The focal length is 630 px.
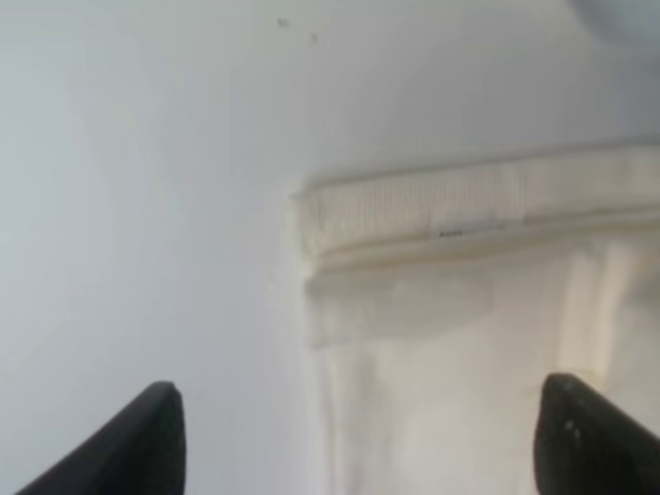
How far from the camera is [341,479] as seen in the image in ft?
0.707

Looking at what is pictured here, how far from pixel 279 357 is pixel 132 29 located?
0.349 feet

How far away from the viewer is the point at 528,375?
208 millimetres

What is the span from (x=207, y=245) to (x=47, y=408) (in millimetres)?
76

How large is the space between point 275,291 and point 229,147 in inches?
1.91

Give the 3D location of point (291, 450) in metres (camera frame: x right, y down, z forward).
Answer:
(-0.013, 0.069, 0.212)

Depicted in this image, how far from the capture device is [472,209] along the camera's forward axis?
0.189 metres

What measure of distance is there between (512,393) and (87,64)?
0.163m

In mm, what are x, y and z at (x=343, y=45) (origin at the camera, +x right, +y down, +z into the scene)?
(4, -52, 166)

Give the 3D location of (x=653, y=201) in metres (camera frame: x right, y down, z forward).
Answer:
(0.095, -0.013, 0.185)

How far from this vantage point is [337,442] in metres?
0.211

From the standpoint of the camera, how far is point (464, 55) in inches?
6.64

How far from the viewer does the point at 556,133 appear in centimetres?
17.8

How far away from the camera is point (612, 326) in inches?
7.95

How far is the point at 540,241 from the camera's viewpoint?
194 millimetres

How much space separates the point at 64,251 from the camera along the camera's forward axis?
0.182m

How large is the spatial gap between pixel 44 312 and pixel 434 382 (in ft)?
0.406

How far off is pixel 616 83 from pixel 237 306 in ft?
0.415
